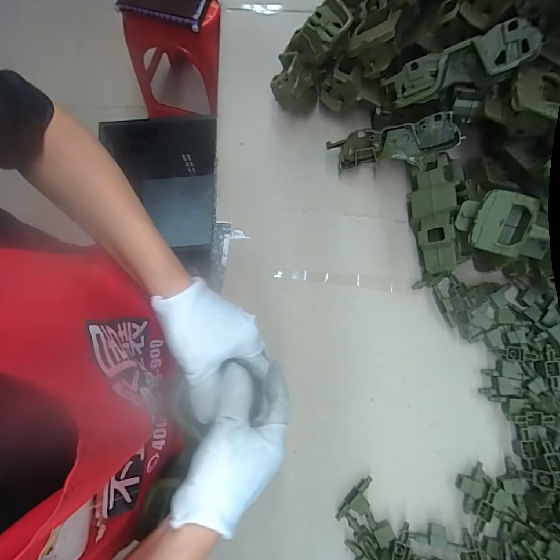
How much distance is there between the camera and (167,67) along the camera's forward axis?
145.8 cm

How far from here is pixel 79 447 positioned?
0.13 m

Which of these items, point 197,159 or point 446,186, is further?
point 197,159

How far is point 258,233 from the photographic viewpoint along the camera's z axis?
56.0 cm

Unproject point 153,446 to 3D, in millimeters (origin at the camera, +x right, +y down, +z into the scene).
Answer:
(-108, 143, 294)

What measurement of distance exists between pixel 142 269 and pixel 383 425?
0.41 metres

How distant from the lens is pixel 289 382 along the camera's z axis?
50.5cm

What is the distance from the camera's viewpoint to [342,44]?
1.626 ft

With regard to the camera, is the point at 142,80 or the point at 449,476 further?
the point at 142,80

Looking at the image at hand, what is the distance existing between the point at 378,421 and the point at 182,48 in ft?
3.67

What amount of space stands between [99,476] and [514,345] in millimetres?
558

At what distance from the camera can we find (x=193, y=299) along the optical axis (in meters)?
0.29

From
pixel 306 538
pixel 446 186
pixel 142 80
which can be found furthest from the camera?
pixel 142 80

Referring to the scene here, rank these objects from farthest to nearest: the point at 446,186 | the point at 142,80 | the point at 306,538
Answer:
the point at 142,80 > the point at 446,186 > the point at 306,538

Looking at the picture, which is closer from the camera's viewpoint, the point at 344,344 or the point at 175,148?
the point at 344,344

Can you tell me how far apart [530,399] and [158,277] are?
0.54 meters

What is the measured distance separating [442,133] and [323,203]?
199 millimetres

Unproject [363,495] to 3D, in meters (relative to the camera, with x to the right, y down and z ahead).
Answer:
(0.114, 0.294, 0.466)

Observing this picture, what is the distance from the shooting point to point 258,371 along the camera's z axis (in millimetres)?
324

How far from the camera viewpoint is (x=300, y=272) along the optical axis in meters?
0.55

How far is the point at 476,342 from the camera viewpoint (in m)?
0.52

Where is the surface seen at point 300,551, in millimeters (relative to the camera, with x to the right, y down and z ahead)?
(27, 360, 453)

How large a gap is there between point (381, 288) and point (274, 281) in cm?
16.9
